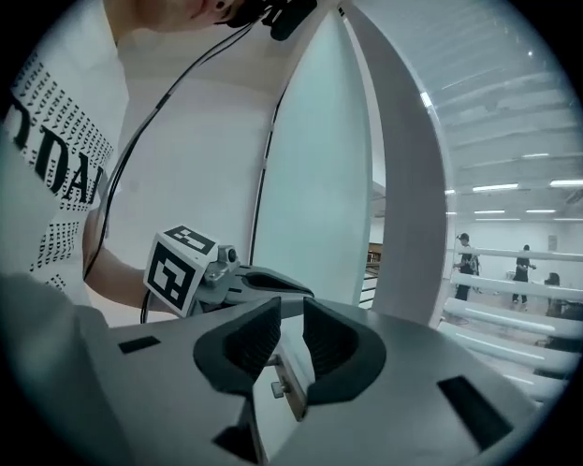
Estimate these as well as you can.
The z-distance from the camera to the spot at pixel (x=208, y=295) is 12 cm.
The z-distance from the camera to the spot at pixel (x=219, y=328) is 6 cm.
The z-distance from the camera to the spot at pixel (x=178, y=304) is 11 cm.
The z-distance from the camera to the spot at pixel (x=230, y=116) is 56 cm.
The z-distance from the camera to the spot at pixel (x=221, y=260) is 16 cm.
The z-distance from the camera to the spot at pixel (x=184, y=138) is 53 cm.
